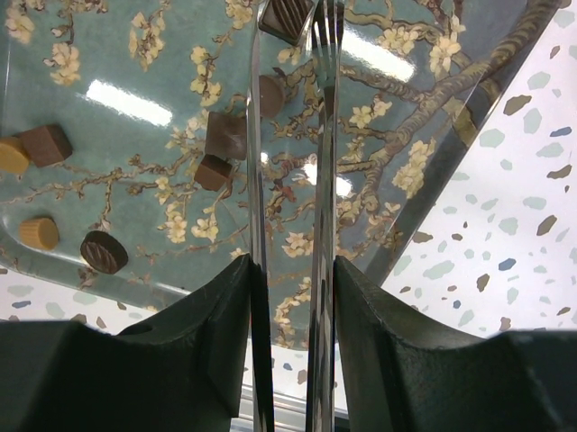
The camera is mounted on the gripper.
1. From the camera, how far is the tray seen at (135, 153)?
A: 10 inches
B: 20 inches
A
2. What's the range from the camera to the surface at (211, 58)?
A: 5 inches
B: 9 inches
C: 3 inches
B
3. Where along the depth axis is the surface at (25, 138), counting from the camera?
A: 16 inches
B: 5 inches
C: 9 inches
C
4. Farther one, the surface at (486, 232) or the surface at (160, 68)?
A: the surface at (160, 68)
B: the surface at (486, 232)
B
